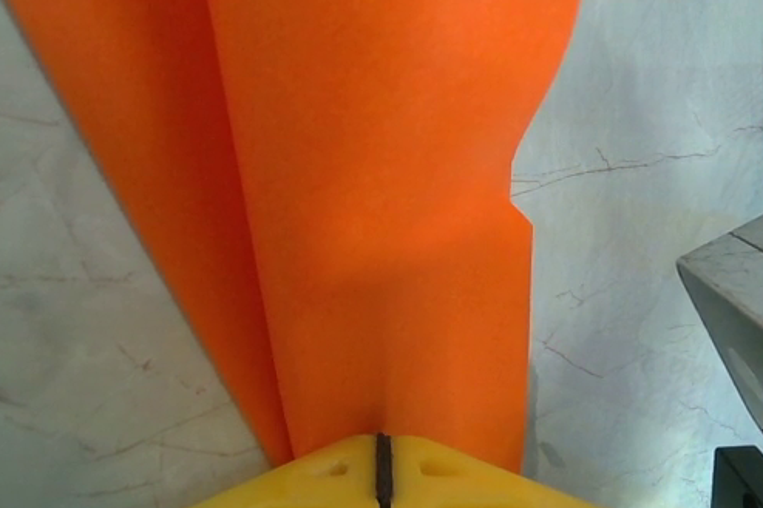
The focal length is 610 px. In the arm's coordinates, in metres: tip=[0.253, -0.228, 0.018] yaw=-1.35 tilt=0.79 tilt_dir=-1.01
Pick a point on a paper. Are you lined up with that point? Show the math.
Paper: pixel (374, 147)
Where the gripper would land, going straight down: (369, 460)
Gap right in the image ≈ 0.000 m
Gap up in the image ≈ 0.048 m
Image right, in the arm's axes = (cos(yaw), sin(yaw)) = (cos(-1.35), sin(-1.35)) = (0.219, -0.976)
Image up, in the arm's axes = (-sin(yaw), cos(yaw)) = (0.976, 0.219)
Move = gap right * image right + gap up * image up = 0.000 * (0.219, -0.976) + 0.048 * (0.976, 0.219) = (0.047, 0.011) m
Target = tip + move = (0.253, -0.228) + (0.047, 0.011) = (0.300, -0.217) m
Distance to move = sqrt(0.047^2 + 0.011^2) = 0.048 m
Lined up (within 0.02 m)? 0.048 >= 0.02, so no
